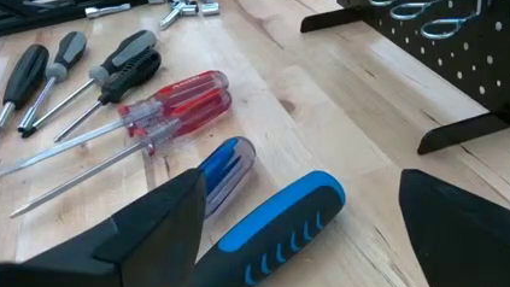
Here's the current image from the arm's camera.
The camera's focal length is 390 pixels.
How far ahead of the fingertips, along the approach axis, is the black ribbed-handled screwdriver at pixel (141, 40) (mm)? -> 381 millimetres
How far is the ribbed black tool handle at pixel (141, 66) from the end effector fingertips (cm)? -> 35.6 centimetres
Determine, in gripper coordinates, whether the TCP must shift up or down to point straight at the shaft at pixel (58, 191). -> Down
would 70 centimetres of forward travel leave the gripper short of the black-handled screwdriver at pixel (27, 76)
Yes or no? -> No
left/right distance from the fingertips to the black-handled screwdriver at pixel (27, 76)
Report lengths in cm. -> Left by 28.3 centimetres
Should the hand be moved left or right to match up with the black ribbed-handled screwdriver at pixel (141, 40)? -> Left
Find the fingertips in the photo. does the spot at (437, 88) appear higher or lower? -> Higher
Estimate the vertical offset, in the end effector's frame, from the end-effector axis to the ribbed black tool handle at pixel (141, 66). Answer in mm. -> Down by 45 millimetres
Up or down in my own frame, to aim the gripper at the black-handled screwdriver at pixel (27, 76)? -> Down
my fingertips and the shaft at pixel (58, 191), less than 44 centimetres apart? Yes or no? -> Yes
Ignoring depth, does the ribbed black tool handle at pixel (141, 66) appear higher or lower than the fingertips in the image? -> Higher
